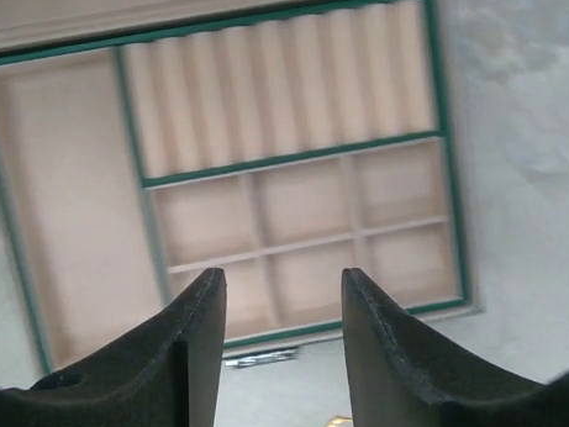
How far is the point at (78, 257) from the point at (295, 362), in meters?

0.144 meters.

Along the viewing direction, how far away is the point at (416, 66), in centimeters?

25.4 centimeters.

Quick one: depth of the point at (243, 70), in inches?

10.1 inches.

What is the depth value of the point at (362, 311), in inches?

4.3 inches.

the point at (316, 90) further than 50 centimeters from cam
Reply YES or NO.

NO.

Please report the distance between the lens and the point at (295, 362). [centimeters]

33.1 centimeters.

